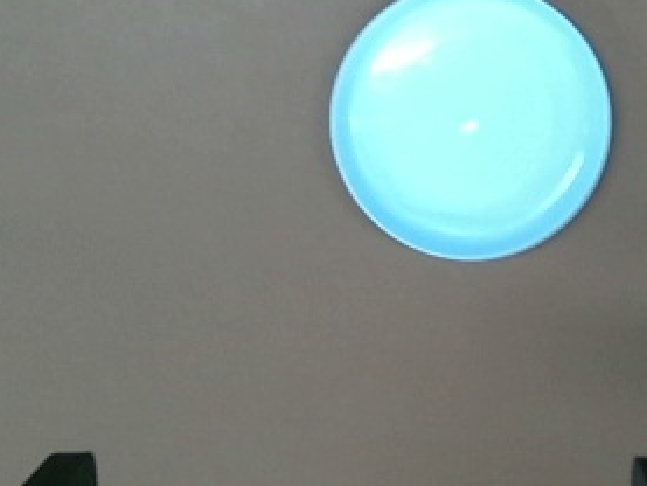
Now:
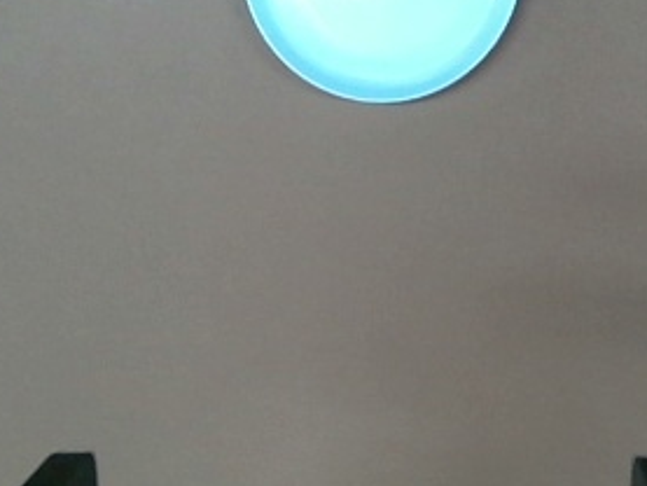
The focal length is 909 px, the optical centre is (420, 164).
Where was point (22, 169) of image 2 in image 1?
[104, 293]
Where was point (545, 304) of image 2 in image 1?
[612, 468]
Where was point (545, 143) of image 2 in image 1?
[622, 306]
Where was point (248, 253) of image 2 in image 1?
[318, 393]
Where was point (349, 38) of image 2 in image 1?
[432, 190]
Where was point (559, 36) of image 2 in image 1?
[642, 201]
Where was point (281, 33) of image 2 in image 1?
[366, 182]
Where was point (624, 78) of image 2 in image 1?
out of view
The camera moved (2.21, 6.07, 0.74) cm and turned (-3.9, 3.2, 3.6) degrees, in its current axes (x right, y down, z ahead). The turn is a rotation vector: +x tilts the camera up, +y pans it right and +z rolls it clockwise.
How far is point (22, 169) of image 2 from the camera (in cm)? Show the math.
Same point in image 1: (104, 293)
Lens distortion: small
Without the rotation = (104, 293) rotated by (3.9, -3.2, -3.6) degrees = (56, 254)
Disparity in y = 254 - 169 = 85 px
Pixels from centre = 254 - 164 = 90 px
Depth = (focal length · move down - pixels from centre · move ahead) / disparity = (909 · 6.07 - 90 · 0.74) / 85 = (5517.63 - 66.6) / 85 = 5451.03 / 85 = 64.1 cm
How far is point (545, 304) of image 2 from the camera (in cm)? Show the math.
Same point in image 1: (612, 468)
Lens distortion: small
Without the rotation = (612, 468) rotated by (3.9, -3.2, -3.6) degrees = (573, 387)
Disparity in y = 387 - 304 = 83 px
Pixels from centre = 387 - 164 = 223 px
Depth = (focal length · move down - pixels from centre · move ahead) / disparity = (909 · 6.07 - 223 · 0.74) / 83 = (5517.63 - 165.02) / 83 = 5352.61 / 83 = 64.5 cm
